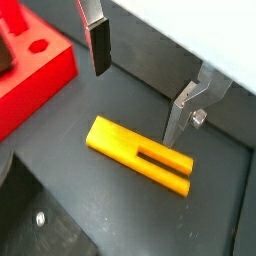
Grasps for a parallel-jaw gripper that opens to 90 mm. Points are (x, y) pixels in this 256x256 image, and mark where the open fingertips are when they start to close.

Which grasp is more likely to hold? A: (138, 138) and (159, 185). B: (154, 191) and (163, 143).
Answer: B

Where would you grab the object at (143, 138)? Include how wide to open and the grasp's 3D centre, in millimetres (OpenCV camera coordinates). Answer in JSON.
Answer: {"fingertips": [[128, 179], [144, 134]], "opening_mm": 61, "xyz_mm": [18, 30, 229]}

